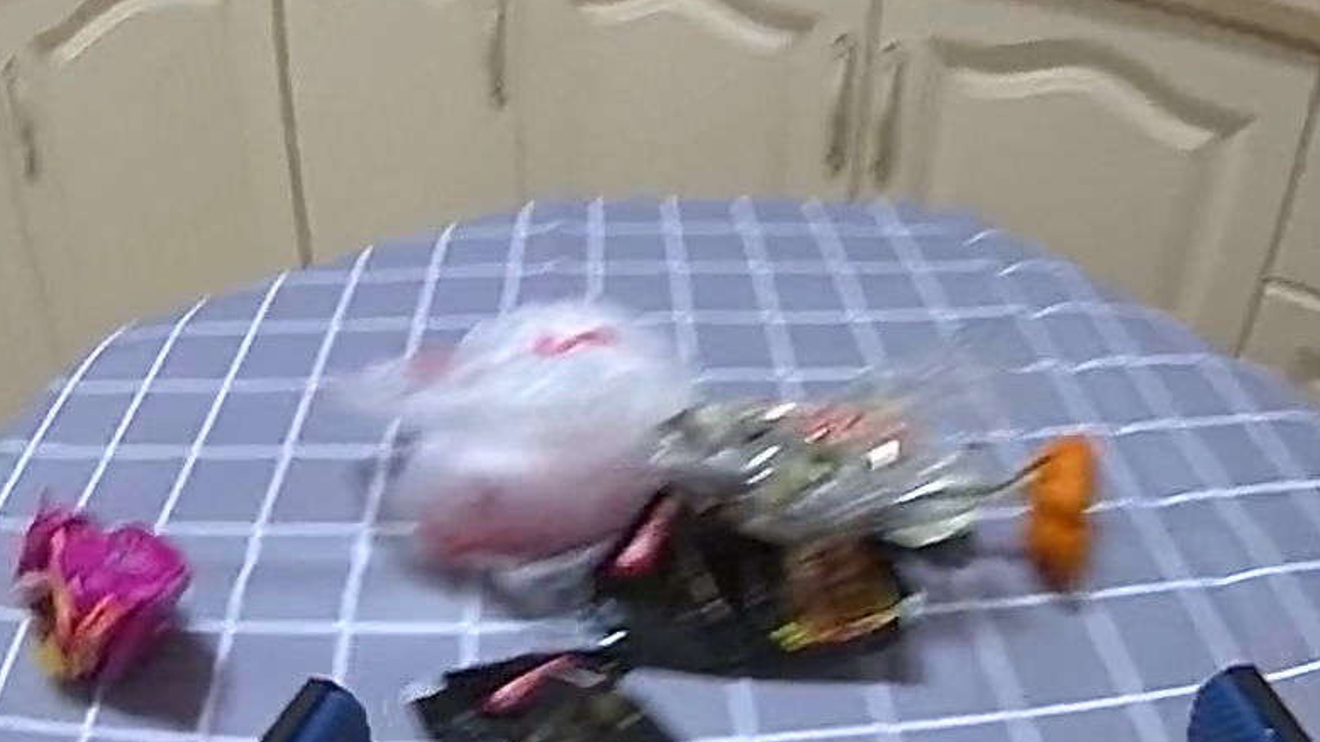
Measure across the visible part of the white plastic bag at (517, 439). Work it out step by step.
Actual size ≈ 8.6 cm
Opposite edges: (396, 478), (690, 384)
Apparent size = sqrt((690 - 396)^2 + (478 - 384)^2) = 309 px
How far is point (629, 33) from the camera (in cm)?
102.0
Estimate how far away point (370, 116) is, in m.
1.204
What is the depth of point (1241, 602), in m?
0.282
